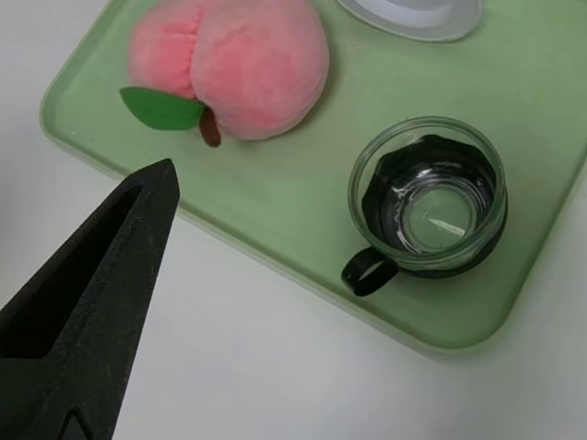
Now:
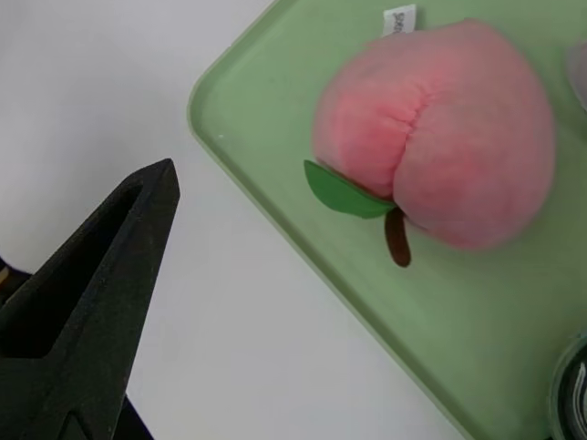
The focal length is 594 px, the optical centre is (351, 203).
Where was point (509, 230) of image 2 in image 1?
[298, 99]
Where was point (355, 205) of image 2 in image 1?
[173, 115]
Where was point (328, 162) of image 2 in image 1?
[139, 84]
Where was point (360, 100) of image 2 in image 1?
[151, 25]
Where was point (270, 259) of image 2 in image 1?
hidden
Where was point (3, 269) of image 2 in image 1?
out of view
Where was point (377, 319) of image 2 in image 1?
[228, 228]
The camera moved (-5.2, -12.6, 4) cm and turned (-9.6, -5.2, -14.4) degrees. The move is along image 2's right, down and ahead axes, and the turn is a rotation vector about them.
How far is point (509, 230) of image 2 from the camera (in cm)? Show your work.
Same point in image 1: (298, 99)
Lens distortion: small
Without the rotation = (298, 99) rotated by (9.6, 5.2, 14.4) degrees = (392, -10)
Shift in y = -10 − 230 = -240 px
Pixels from centre = -10 − 203 = -213 px
Depth = (focal length × move down − pixels from centre × move ahead) ÷ shift = (594 × (-12.6) − (-213) × 4) ÷ (-240) = (-7484.4 − (-852)) ÷ (-240) = -6632.4 ÷ (-240) = 27.6 cm
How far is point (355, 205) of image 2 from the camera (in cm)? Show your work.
Same point in image 1: (173, 115)
Lens distortion: small
Without the rotation = (173, 115) rotated by (9.6, 5.2, 14.4) degrees = (264, -23)
Shift in y = -23 − 205 = -228 px
Pixels from centre = -23 − 203 = -226 px
Depth = (focal length × move down − pixels from centre × move ahead) ÷ shift = (594 × (-12.6) − (-226) × 4) ÷ (-228) = (-7484.4 − (-904)) ÷ (-228) = -6580.4 ÷ (-228) = 28.9 cm
